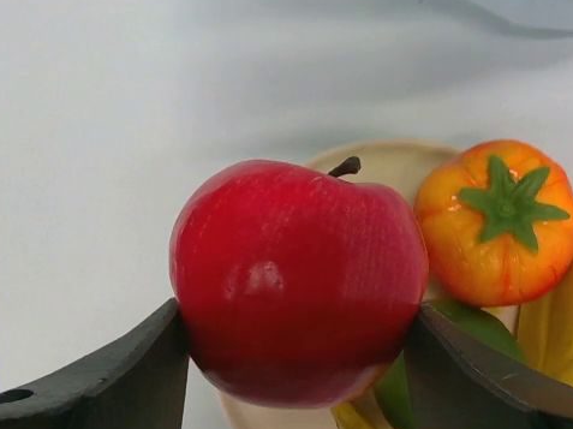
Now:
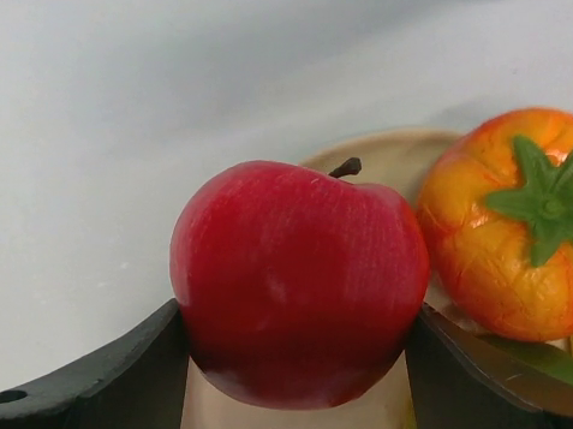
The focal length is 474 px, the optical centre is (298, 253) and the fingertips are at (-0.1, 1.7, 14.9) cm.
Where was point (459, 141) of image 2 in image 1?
[456, 155]
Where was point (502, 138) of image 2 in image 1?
[483, 156]
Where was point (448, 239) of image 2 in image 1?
[430, 218]
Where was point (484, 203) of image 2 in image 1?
[460, 197]
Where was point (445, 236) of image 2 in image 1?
[428, 215]
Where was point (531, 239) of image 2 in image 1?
[484, 224]
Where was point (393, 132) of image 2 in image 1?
[411, 143]
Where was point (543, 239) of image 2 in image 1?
[492, 224]
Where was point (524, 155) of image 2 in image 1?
[494, 169]
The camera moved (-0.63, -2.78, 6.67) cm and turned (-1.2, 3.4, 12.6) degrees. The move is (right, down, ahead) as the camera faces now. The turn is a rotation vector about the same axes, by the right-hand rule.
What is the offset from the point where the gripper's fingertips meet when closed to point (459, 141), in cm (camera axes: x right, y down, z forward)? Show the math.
In image 1: (456, 155)
Lens distortion: small
With the camera's turn undone = (456, 155) rotated by (1.2, -3.4, -12.6) degrees = (400, 118)
Parallax in x = 400 - 459 = -59 px
Pixels from centre = 400 - 298 = 102 px
Depth = (focal length × move right - pixels from centre × move ahead) / parallax = (474 × (-0.63) - 102 × 6.67) / (-59) = (-298.62 - 680.34) / (-59) = -978.96 / (-59) = 16.6 cm
Right of the camera = (x - centre x) × depth / focal length = (459 - 298) × 16.6 / 474 = 5.6 cm
Down from the camera = (y - centre y) × depth / focal length = (141 - 253) × 16.6 / 474 = -3.9 cm
From the fingertips = (right, down, depth) - fingertips = (5.6, -3.9, 16.6) - (-0.1, 1.7, 14.9) = (5.7, -5.6, 1.7) cm
If I closed now, would that point be between the fingertips? no
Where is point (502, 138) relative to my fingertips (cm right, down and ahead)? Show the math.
In image 1: (483, 156)
Lens distortion: small
With the camera's turn undone = (483, 156) rotated by (1.2, -3.4, -12.6) degrees = (426, 113)
Parallax in x = 426 - 502 = -76 px
Pixels from centre = 426 - 298 = 128 px
Depth = (focal length × move right - pixels from centre × move ahead) / parallax = (474 × (-0.63) - 128 × 6.67) / (-76) = (-298.62 - 853.76) / (-76) = -1152.38 / (-76) = 15.2 cm
Right of the camera = (x - centre x) × depth / focal length = (502 - 298) × 15.2 / 474 = 6.5 cm
Down from the camera = (y - centre y) × depth / focal length = (138 - 253) × 15.2 / 474 = -3.7 cm
From the fingertips = (right, down, depth) - fingertips = (6.5, -3.7, 15.2) - (-0.1, 1.7, 14.9) = (6.6, -5.4, 0.3) cm
If I closed now, would that point be between the fingertips? no
